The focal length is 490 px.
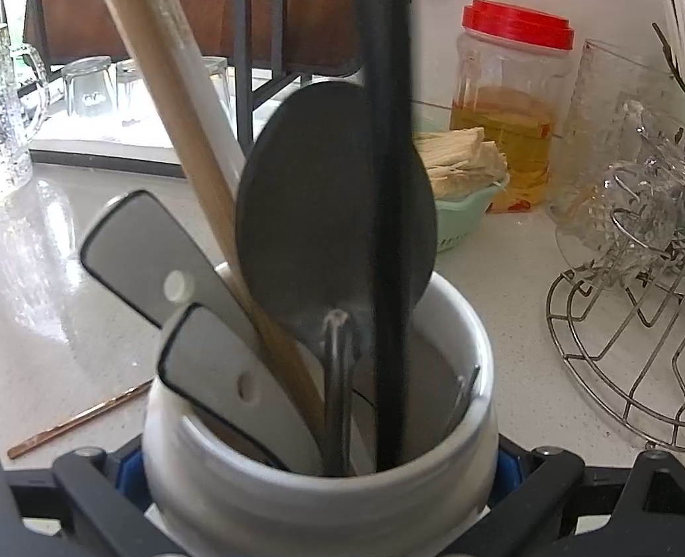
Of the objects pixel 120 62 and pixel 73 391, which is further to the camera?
pixel 120 62

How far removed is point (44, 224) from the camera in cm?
35.0

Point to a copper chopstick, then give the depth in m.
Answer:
(76, 422), 0.214 m

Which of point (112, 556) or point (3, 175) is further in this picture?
point (3, 175)

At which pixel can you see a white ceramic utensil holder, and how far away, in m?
(447,462), 0.081 m

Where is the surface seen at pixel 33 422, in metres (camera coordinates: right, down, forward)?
(-0.159, 0.073, 0.210)

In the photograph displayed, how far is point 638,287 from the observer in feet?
1.094

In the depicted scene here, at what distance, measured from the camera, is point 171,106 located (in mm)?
79

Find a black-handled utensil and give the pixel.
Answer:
(390, 163)

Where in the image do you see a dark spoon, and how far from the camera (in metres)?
[308,216], 0.081 metres

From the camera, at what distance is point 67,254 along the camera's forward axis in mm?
321

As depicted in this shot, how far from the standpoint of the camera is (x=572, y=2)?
1.207 ft

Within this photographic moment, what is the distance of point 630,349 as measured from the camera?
284 millimetres

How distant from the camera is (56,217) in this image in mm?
358

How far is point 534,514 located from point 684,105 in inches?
14.67

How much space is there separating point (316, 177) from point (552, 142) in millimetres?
377

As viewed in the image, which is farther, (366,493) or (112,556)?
(366,493)

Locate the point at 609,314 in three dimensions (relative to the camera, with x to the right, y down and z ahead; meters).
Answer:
(0.188, 0.023, 0.309)

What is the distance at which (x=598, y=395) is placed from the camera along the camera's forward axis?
0.836 feet

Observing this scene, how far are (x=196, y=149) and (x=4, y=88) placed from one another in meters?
0.416

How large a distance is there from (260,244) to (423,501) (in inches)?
2.10
